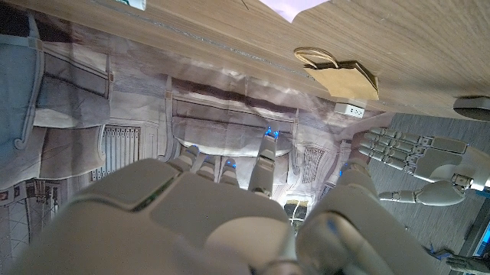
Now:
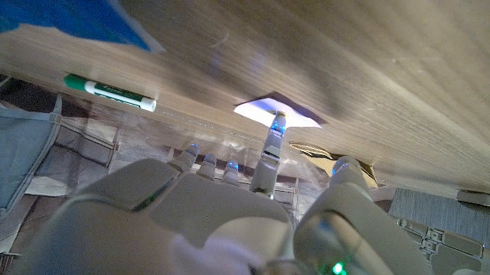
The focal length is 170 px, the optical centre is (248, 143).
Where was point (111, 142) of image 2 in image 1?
[104, 71]
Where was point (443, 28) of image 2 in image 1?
out of view
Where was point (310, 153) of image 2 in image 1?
[315, 65]
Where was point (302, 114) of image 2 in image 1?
out of view
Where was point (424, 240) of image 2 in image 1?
[414, 147]
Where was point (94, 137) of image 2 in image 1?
[85, 66]
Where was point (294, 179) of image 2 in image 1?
[294, 109]
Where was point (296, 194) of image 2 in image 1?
[296, 124]
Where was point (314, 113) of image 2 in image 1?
out of view
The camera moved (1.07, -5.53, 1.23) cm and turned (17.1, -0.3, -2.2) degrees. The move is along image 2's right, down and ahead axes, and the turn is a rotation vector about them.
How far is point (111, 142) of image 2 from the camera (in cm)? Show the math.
In image 1: (104, 71)
Lens distortion: small, but non-square pixels can throw off triangulation
Depth ≈ 55.8 cm
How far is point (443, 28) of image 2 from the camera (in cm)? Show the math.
In image 1: out of view, so can't triangulate
Depth ≈ 5.4 cm
